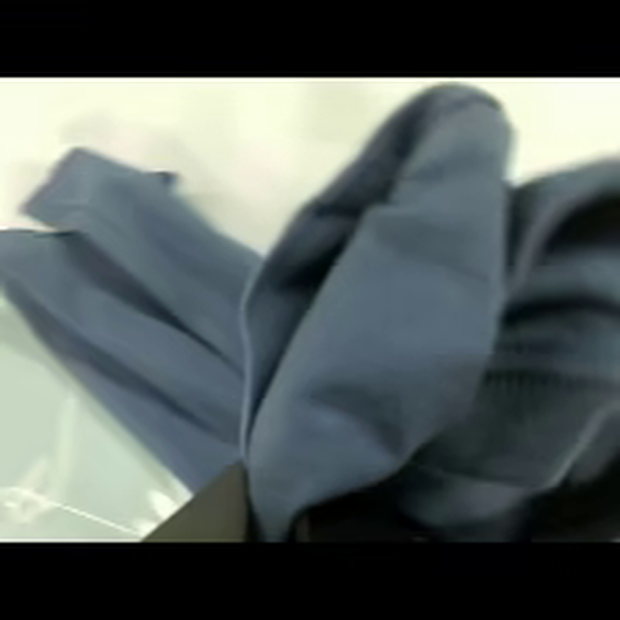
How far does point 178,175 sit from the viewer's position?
382 mm

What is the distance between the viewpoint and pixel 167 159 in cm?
38.3

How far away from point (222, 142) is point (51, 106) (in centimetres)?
11.9

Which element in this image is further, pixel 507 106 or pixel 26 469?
pixel 26 469

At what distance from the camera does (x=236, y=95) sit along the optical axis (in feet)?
1.22

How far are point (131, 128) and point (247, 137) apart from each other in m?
0.07

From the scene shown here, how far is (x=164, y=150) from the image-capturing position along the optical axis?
1.260 feet

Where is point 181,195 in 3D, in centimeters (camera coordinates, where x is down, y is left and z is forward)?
(-9.0, 5.3, 38.3)

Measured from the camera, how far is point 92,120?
15.60 inches

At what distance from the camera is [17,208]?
40.9 cm

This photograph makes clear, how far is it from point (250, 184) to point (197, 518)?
0.26 m

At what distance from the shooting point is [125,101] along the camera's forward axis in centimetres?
39.1

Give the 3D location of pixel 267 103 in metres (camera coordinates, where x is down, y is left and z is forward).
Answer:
(-0.139, 0.001, 0.367)

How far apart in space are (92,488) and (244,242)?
19.2 centimetres

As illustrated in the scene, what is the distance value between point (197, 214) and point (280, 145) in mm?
64

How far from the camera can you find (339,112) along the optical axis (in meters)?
0.36

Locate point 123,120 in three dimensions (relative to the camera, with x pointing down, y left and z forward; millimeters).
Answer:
(-138, 90, 391)

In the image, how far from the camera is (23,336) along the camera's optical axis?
41.2 cm

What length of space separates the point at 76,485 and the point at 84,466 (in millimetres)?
16
